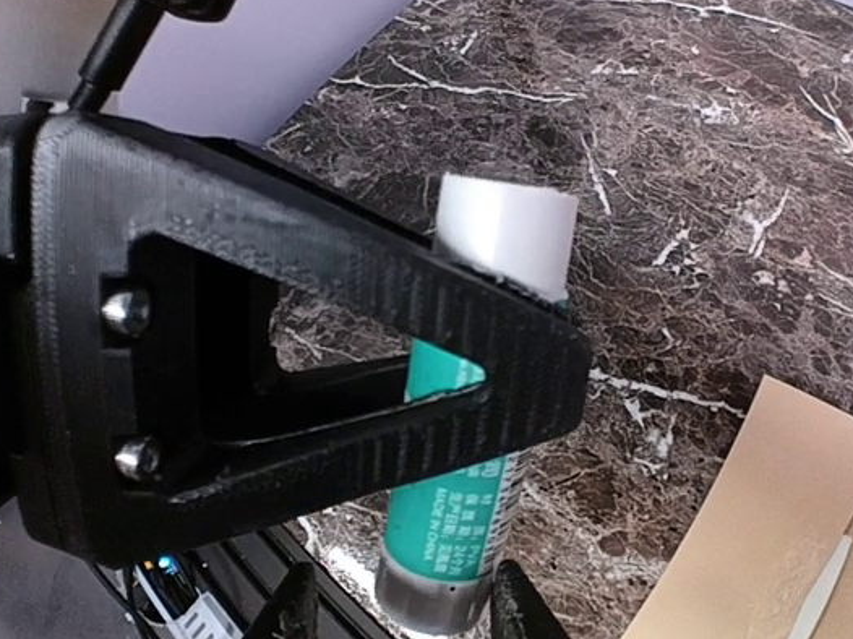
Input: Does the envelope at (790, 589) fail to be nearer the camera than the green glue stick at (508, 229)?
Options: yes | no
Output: yes
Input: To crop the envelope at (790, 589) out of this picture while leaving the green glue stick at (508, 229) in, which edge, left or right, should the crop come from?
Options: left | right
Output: right
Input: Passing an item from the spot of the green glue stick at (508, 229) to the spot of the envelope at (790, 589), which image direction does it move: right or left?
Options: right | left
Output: right
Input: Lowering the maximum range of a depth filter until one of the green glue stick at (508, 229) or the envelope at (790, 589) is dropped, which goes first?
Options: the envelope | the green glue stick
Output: the envelope
